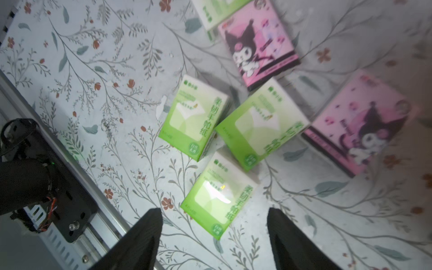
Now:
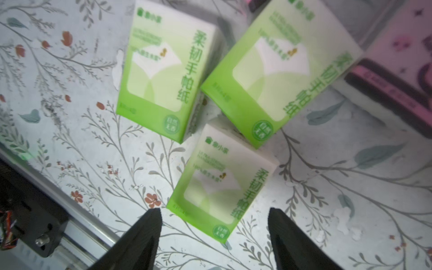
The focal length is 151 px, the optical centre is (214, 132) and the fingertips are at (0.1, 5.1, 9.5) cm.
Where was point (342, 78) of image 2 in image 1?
[299, 135]
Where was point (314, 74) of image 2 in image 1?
[282, 130]
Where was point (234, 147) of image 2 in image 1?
[231, 168]
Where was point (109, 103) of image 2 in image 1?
[150, 128]
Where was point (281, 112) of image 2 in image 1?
[262, 150]
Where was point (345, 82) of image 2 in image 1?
[302, 137]
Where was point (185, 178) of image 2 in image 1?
[196, 186]
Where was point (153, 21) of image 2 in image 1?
[192, 88]
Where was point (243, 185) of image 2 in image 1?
[236, 195]
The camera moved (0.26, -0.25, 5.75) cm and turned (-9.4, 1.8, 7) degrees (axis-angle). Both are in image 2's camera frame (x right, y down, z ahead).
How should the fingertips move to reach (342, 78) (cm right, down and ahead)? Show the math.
Match in image 1: (299, 135)
Lens distortion: small
Corrected for the turn = (299, 135) rotated by (9.4, -1.8, -7) degrees = (292, 100)
Parallax in x = 292 − 342 = -50 px
Pixels from centre = 292 − 214 = 78 px
Depth = (focal length × move right − pixels from centre × move ahead) ÷ parallax = (151 × 0.26 − 78 × 5.75) ÷ (-50) = (39.26 − 448.5) ÷ (-50) = -409.24 ÷ (-50) = 8.2 cm
Right of the camera ≈ 6.9 cm
Down from the camera ≈ -2.7 cm
Offset = (right, down, depth) − fingertips = (6.9, -2.7, 8.2) − (0.1, 5.1, 9.5) = (6.8, -7.8, -1.3) cm
Between the fingers? no
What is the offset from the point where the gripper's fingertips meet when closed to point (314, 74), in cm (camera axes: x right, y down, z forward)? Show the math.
Match in image 1: (282, 130)
Lens distortion: small
Corrected for the turn = (282, 130) rotated by (9.4, -1.8, -7) degrees = (275, 97)
Parallax in x = 275 − 314 = -39 px
Pixels from centre = 275 − 214 = 61 px
Depth = (focal length × move right − pixels from centre × move ahead) ÷ parallax = (151 × 0.26 − 61 × 5.75) ÷ (-39) = (39.26 − 350.75) ÷ (-39) = -311.49 ÷ (-39) = 8.0 cm
Right of the camera ≈ 5.3 cm
Down from the camera ≈ -2.9 cm
Offset = (right, down, depth) − fingertips = (5.3, -2.9, 8.0) − (0.1, 5.1, 9.5) = (5.2, -8.0, -1.5) cm
Between the fingers? no
